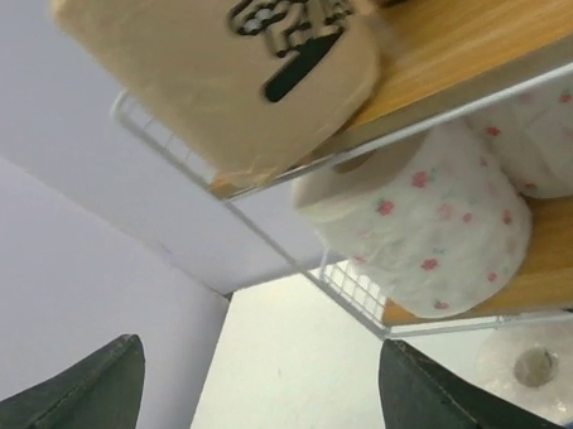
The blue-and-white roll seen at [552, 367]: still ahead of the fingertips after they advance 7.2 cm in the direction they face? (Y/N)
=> Y
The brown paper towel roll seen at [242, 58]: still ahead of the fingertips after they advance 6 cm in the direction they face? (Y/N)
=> Y
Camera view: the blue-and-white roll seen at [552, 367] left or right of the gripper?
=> right
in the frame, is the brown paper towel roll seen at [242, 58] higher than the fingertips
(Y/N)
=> Y
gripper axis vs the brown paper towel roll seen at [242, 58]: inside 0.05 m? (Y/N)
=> Y
